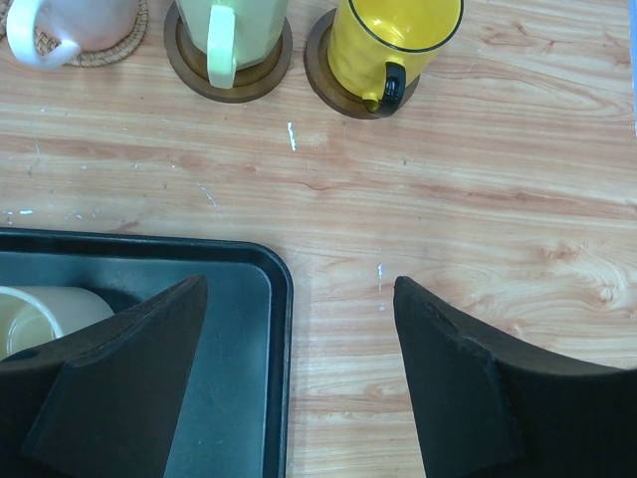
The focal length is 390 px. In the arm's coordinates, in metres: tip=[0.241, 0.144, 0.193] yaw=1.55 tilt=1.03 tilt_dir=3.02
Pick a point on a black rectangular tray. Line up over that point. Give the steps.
Black rectangular tray: at (231, 435)
Spot straight below the gripper: (270, 293)
Error right in the image ≈ -0.029 m
Error up in the image ≈ -0.112 m
Image right, in the arm's axes = (cos(yaw), sin(yaw)) = (cos(1.55), sin(1.55)) = (0.021, 1.000)
Image up, in the arm's axes = (-sin(yaw), cos(yaw)) = (-1.000, 0.021)
Move = error right × image right + error up × image up = -0.029 × (0.021, 1.000) + (-0.112) × (-1.000, 0.021) = (0.111, -0.031) m
Target = tip + move = (0.241, 0.144) + (0.111, -0.031) = (0.352, 0.113) m
Length of the move = √(0.111² + (-0.031)²) = 0.115 m
Lined up to begin with (within 0.02 m)? 0.115 ≥ 0.02, so no
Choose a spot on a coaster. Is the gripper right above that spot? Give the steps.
Coaster: at (350, 105)
Spot straight below the gripper: (270, 293)
Error right in the image ≈ 0.068 m
Error up in the image ≈ 0.167 m
Image right, in the arm's axes = (cos(yaw), sin(yaw)) = (cos(1.55), sin(1.55)) = (0.021, 1.000)
Image up, in the arm's axes = (-sin(yaw), cos(yaw)) = (-1.000, 0.021)
Move = error right × image right + error up × image up = 0.068 × (0.021, 1.000) + 0.167 × (-1.000, 0.021) = (-0.166, 0.072) m
Target = tip + move = (0.241, 0.144) + (-0.166, 0.072) = (0.075, 0.216) m
Length of the move = √((-0.166)² + 0.072²) = 0.181 m
Lined up (within 0.02 m)? 0.181 ≥ 0.02, so no
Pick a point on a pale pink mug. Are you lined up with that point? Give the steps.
Pale pink mug: at (87, 25)
Spot straight below the gripper: (270, 293)
Error right in the image ≈ -0.142 m
Error up in the image ≈ 0.194 m
Image right, in the arm's axes = (cos(yaw), sin(yaw)) = (cos(1.55), sin(1.55)) = (0.021, 1.000)
Image up, in the arm's axes = (-sin(yaw), cos(yaw)) = (-1.000, 0.021)
Move = error right × image right + error up × image up = -0.142 × (0.021, 1.000) + 0.194 × (-1.000, 0.021) = (-0.197, -0.138) m
Target = tip + move = (0.241, 0.144) + (-0.197, -0.138) = (0.044, 0.006) m
Length of the move = √((-0.197)² + (-0.138)²) = 0.241 m
Lined up (within 0.02 m)? 0.241 ≥ 0.02, so no
